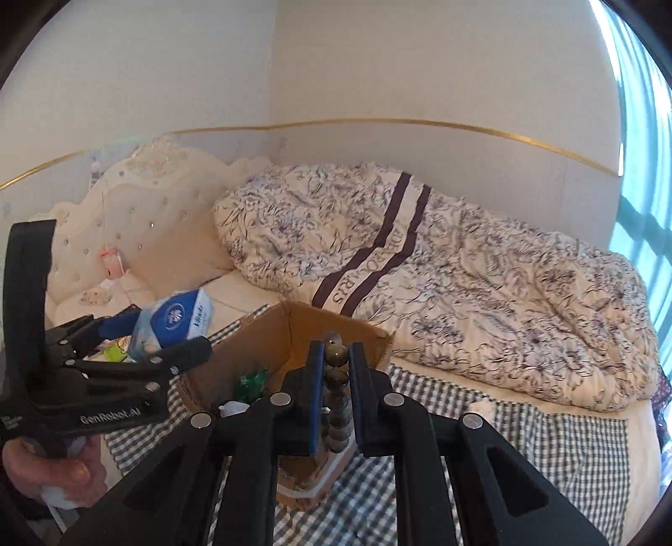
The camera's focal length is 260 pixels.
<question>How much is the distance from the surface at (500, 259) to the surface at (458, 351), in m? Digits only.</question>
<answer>0.361</answer>
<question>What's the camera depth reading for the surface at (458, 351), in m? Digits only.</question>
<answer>0.464</answer>
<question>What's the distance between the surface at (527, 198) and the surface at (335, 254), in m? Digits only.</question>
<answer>0.871</answer>
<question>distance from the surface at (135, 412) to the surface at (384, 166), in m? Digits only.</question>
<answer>0.974</answer>
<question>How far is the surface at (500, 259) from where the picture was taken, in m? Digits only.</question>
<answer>0.644</answer>
